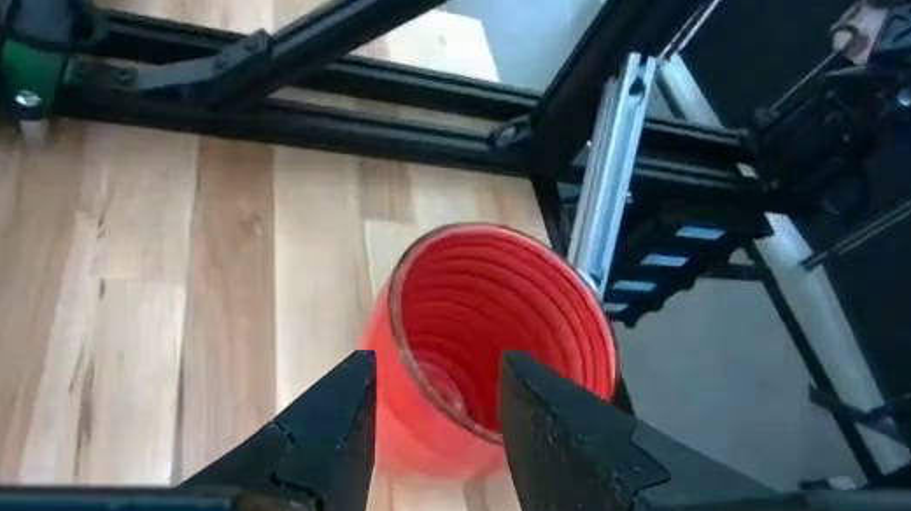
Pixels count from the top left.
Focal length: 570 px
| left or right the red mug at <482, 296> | right |
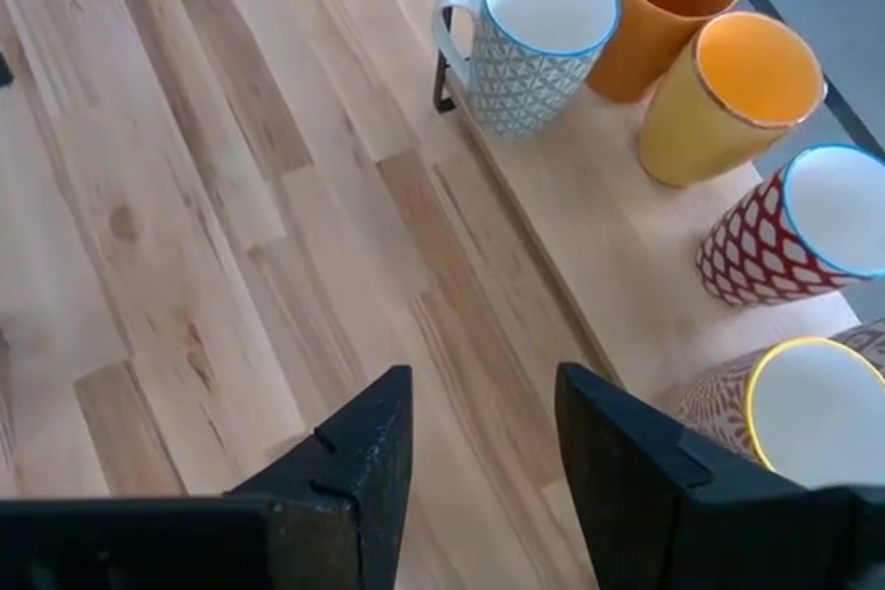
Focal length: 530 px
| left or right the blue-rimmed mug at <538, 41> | right |
